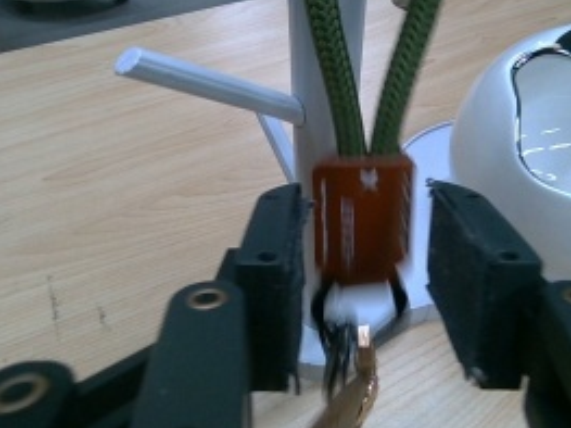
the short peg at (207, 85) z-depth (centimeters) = 12
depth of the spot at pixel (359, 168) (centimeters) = 10
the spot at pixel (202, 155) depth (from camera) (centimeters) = 33
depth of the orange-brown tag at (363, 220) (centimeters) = 10
